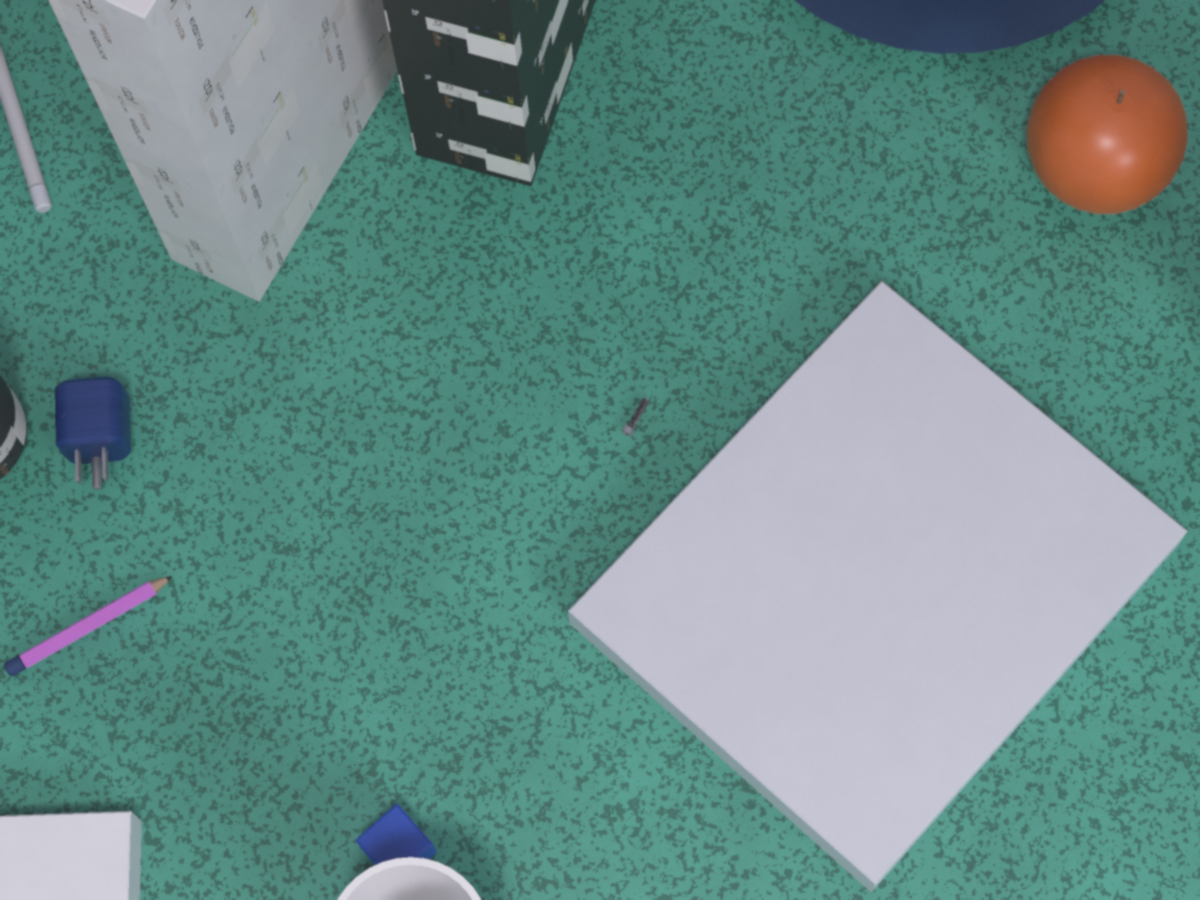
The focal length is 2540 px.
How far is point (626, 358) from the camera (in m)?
1.229
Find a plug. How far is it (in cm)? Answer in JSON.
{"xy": [92, 424], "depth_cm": 119.0}
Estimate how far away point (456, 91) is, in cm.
118.0
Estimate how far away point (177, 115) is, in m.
1.051
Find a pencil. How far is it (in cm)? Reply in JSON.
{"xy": [84, 626], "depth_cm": 118.6}
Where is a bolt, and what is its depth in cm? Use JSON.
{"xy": [635, 418], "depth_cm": 121.4}
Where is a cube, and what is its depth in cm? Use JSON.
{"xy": [395, 838], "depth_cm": 113.3}
